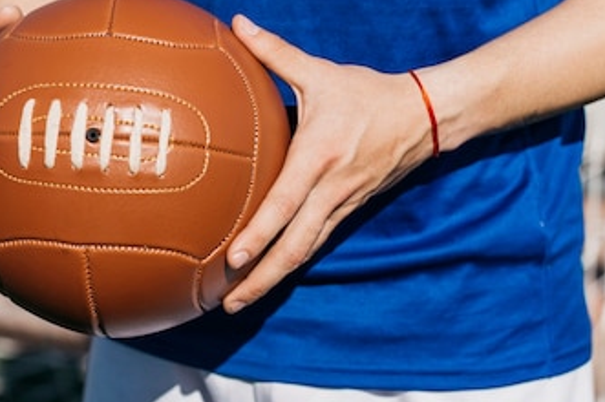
Lengthwise, the white laces on ball at (99, 136) comes in at around 9 centimeters.
The real-world distance between the red bracelet at (428, 112) and the brown leather ball at (110, 159) is approximately 21 centimeters.
